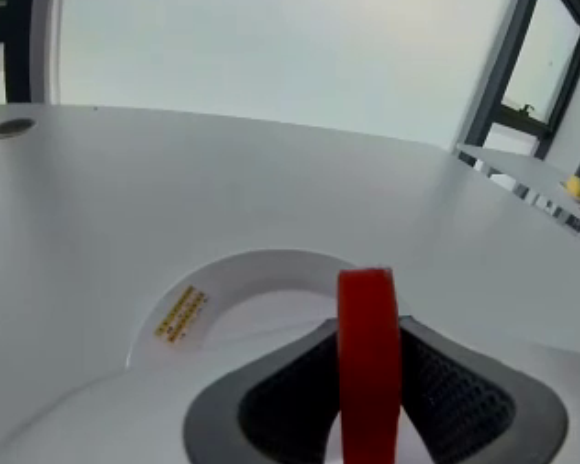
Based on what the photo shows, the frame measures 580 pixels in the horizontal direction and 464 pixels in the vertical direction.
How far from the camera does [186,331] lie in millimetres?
160

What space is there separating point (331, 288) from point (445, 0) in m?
1.122

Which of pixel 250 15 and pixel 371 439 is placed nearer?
pixel 371 439

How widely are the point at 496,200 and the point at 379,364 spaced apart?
457mm

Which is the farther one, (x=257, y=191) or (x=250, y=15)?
(x=250, y=15)

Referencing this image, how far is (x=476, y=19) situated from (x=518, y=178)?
0.756 metres

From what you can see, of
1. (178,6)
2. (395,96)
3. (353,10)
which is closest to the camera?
(178,6)

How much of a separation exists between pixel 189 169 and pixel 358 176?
21.6 cm

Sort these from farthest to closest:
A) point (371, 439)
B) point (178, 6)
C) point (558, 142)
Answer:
1. point (558, 142)
2. point (178, 6)
3. point (371, 439)

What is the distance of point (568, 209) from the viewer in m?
0.454

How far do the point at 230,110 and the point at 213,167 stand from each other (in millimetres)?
564

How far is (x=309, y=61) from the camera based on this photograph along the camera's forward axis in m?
0.758

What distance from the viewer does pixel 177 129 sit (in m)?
0.397

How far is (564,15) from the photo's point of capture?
721 mm

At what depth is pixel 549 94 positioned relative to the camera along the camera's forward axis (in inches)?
42.01

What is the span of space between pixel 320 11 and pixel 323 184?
669mm

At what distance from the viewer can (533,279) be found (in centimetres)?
23.1

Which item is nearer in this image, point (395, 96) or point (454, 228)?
point (454, 228)

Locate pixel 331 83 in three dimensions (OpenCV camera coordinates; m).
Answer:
(0.117, -0.485, 0.822)

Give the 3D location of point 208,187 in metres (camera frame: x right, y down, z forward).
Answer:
(-0.084, -0.043, 0.289)

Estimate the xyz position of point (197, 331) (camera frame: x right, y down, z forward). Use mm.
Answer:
(-54, 57, 163)

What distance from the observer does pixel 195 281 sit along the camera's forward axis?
6.90 inches

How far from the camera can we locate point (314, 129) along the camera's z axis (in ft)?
1.693
